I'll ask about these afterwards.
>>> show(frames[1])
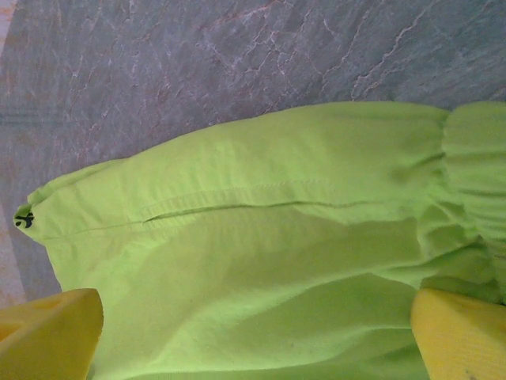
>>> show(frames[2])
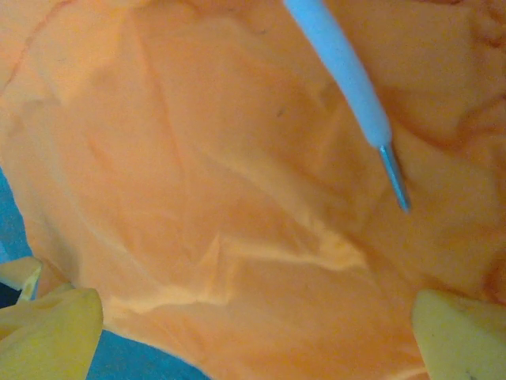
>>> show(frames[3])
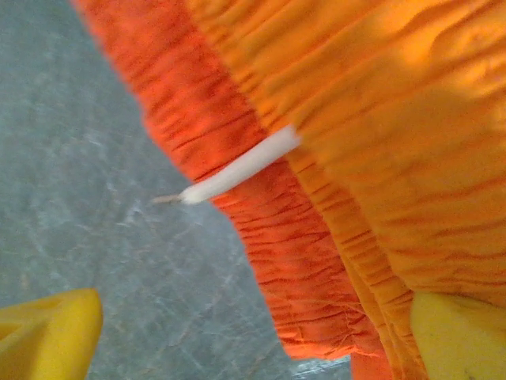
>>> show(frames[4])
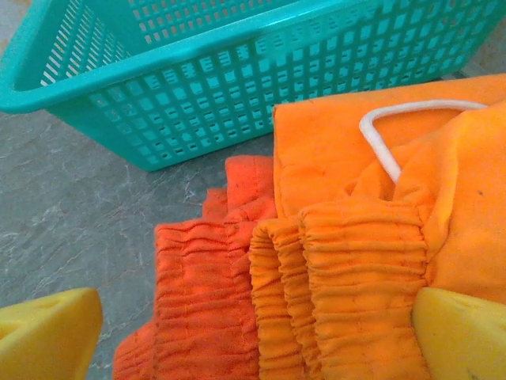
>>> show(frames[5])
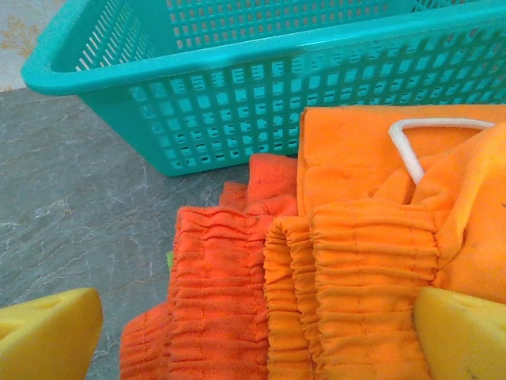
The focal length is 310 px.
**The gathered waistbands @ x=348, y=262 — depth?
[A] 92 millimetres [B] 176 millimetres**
[A] 92 millimetres

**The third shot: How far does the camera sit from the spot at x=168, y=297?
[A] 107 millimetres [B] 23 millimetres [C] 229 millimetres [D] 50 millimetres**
[C] 229 millimetres

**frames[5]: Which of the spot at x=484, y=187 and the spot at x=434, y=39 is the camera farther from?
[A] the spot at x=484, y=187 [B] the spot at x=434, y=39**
[B] the spot at x=434, y=39

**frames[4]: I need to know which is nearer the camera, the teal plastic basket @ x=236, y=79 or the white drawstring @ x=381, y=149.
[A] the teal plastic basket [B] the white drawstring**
[B] the white drawstring

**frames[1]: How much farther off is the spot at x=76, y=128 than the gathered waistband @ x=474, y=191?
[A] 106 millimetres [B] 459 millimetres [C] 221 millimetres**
[C] 221 millimetres

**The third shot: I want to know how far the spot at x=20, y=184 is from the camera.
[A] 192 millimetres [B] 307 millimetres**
[B] 307 millimetres

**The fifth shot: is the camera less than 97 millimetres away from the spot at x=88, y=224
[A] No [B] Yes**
[A] No

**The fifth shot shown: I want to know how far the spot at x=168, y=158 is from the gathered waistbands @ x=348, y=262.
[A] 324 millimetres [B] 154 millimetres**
[B] 154 millimetres

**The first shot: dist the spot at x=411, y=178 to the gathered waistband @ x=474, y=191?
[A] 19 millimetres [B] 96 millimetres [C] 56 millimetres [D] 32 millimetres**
[A] 19 millimetres

